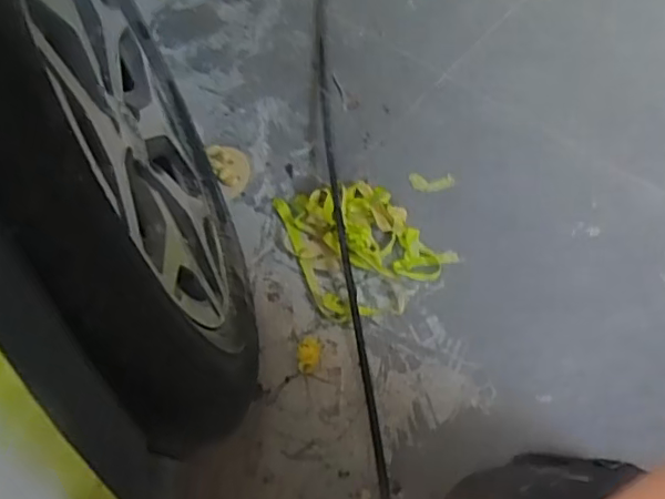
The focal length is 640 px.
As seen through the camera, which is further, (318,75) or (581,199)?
(318,75)

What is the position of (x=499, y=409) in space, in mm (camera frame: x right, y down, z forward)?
(210, 201, 800)

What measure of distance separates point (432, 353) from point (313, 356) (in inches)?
6.28

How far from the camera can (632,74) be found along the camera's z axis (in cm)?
99.1

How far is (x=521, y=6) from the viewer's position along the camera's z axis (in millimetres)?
1081

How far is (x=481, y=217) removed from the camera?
36.47 inches

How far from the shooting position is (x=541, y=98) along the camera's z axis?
100.5 cm

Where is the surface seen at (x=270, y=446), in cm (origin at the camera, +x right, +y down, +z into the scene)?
(-7.9, 25.2, 82.8)

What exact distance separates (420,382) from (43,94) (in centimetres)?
57.7

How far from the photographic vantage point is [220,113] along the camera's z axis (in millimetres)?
1166

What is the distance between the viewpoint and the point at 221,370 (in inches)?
23.05

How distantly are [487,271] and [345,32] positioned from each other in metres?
0.587

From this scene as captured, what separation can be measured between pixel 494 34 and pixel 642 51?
23.3 cm

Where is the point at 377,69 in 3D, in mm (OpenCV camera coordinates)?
(81, -325, 1157)

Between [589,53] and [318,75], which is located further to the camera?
[318,75]

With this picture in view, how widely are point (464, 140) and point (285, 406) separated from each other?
1.615ft

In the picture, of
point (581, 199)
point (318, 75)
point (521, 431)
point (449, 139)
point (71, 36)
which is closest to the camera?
point (71, 36)

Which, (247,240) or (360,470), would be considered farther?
(247,240)

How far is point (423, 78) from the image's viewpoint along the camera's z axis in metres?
1.133

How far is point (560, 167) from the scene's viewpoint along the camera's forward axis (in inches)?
37.60

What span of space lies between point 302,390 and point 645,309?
1.522 ft

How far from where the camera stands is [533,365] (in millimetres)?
813

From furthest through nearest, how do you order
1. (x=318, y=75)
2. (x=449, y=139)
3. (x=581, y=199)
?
(x=318, y=75)
(x=449, y=139)
(x=581, y=199)
